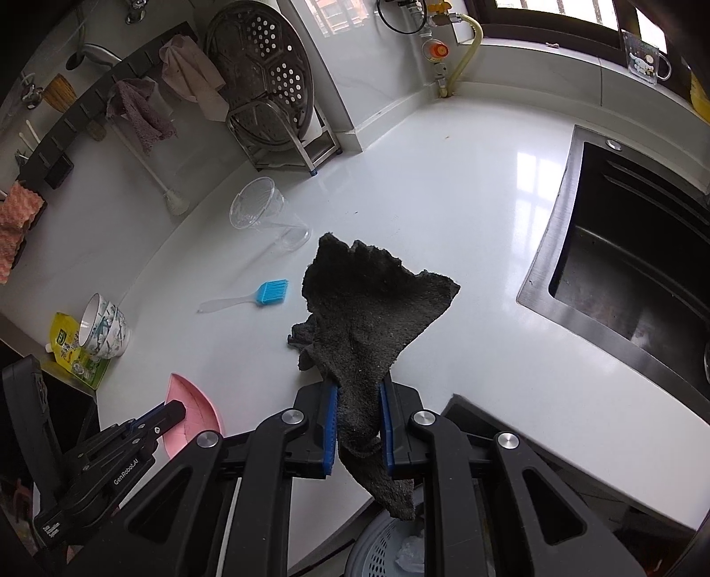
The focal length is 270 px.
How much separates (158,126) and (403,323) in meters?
0.508

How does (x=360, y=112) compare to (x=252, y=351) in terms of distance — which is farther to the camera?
(x=360, y=112)

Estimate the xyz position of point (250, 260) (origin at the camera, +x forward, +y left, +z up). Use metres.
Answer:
(0.365, 0.150, 0.059)

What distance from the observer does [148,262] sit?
1.513ft

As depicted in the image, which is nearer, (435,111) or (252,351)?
(252,351)

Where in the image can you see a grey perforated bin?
(386, 546)

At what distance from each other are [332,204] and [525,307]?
11.06 inches

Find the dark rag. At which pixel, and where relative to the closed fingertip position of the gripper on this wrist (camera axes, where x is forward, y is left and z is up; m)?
(373, 311), offset (-0.014, -0.006, 0.033)

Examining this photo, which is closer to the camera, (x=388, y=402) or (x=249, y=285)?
(x=388, y=402)

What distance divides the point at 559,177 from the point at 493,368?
27.6cm

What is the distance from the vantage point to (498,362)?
187 mm

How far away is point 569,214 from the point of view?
0.740 feet

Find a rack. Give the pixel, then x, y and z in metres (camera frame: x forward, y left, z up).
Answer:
(266, 89), at (0.320, 0.143, 0.341)

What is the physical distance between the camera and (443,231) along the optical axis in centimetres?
27.2

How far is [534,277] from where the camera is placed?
0.209 meters

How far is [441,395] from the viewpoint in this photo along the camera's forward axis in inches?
7.52

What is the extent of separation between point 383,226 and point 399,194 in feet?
0.201

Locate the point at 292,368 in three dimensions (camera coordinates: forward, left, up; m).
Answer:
(0.249, 0.061, -0.063)

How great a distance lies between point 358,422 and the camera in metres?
0.101

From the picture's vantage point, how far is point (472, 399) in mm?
181
